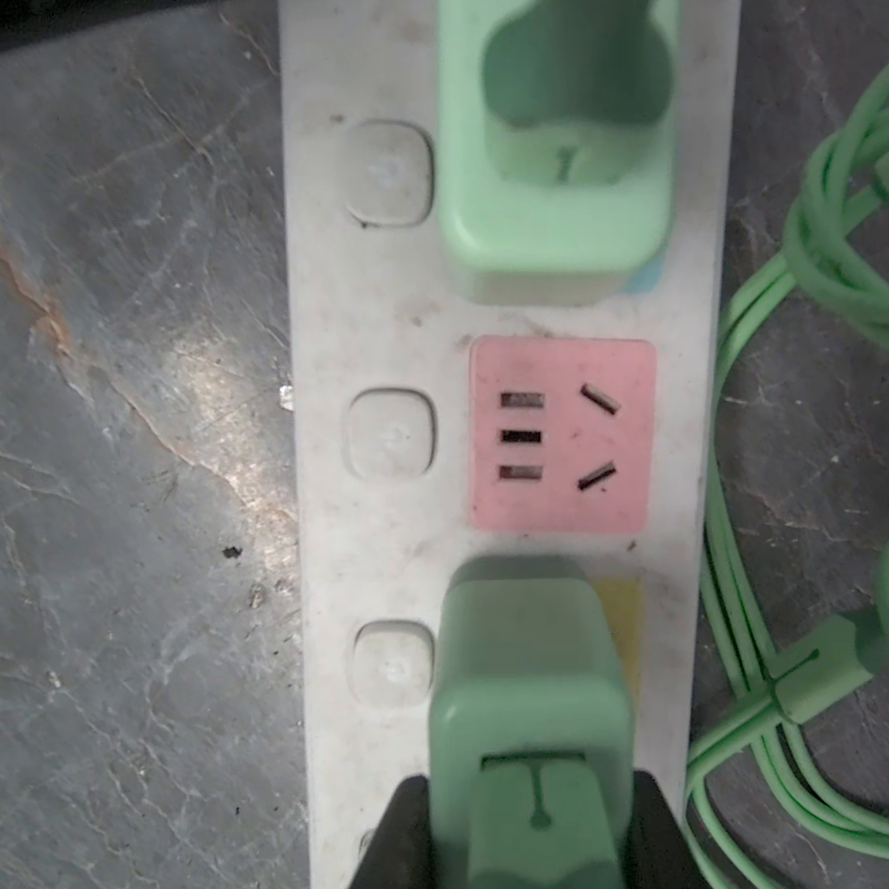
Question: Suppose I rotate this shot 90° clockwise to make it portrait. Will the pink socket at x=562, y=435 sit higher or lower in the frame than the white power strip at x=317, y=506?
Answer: lower

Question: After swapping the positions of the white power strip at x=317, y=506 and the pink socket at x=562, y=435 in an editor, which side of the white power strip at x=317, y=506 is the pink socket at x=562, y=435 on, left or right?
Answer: left

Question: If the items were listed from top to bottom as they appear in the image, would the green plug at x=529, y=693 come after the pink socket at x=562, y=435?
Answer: yes

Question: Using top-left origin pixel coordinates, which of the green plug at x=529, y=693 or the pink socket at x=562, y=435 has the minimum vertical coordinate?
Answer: the pink socket

